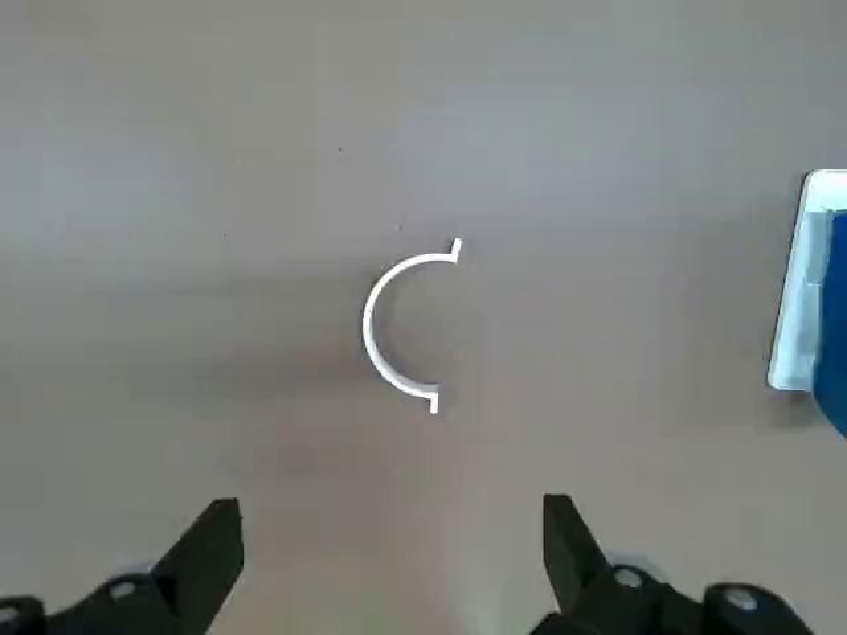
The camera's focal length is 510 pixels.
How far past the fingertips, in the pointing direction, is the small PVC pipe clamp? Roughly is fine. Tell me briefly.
Estimated 42 cm.
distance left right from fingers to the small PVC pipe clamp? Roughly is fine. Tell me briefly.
That's 1 cm right.
